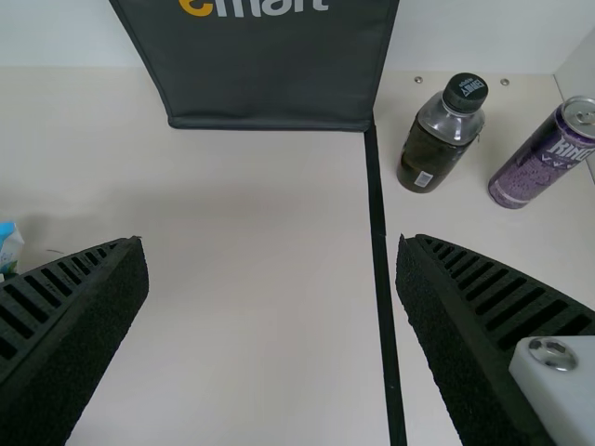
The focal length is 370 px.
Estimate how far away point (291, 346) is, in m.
0.41
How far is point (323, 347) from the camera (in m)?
0.41
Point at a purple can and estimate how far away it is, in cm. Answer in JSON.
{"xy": [562, 141], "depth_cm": 37.1}
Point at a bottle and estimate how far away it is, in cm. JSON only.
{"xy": [451, 120], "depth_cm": 38.1}
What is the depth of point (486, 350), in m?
0.07
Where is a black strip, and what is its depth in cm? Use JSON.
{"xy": [375, 172], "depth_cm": 51.4}
